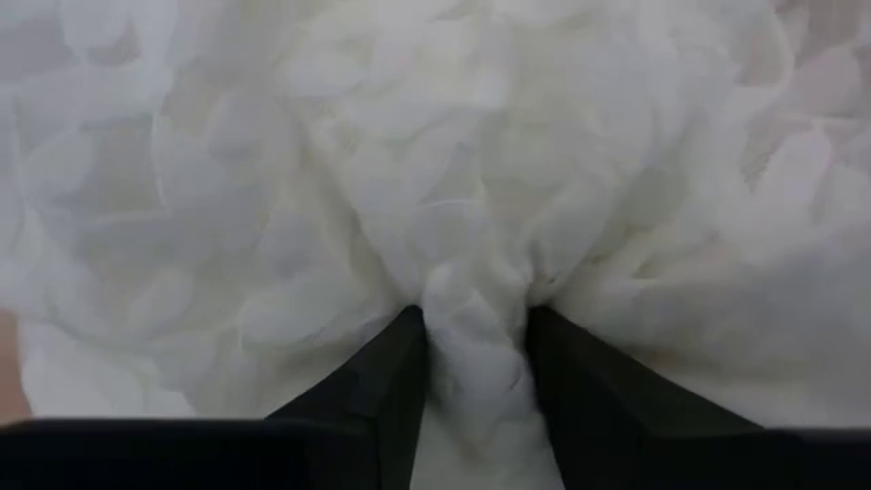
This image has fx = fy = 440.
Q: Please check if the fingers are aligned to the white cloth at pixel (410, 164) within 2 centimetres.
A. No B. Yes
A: A
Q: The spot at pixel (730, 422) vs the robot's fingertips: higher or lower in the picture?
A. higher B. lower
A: B
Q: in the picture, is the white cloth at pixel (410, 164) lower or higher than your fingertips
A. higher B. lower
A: A
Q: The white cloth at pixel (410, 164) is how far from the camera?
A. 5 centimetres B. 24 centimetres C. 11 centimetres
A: C
